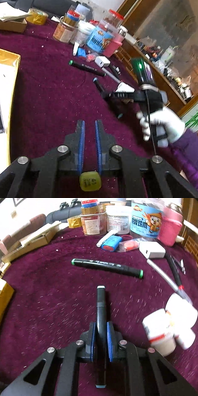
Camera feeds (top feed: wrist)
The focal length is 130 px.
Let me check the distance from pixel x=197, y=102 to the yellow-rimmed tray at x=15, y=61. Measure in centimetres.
About 123.6 centimetres.
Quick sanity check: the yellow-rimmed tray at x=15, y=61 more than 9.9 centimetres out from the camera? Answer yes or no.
yes
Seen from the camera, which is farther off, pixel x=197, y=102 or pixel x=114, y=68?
My answer is pixel x=197, y=102.
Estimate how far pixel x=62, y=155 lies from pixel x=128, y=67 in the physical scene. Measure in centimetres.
The distance is about 130.8 centimetres.
